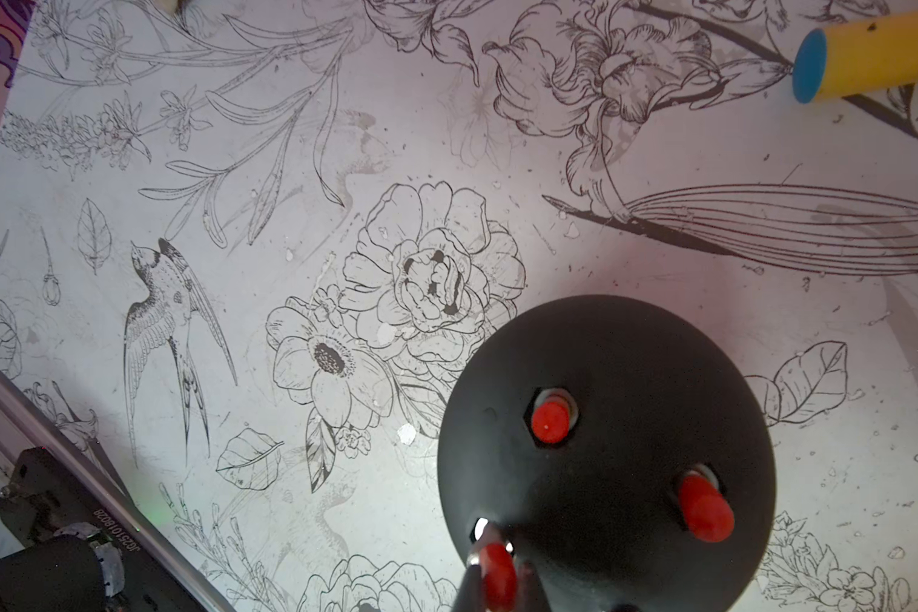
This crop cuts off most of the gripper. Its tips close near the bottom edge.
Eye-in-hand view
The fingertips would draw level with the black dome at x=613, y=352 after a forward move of 4.2 cm.
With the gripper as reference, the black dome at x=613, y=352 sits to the right.
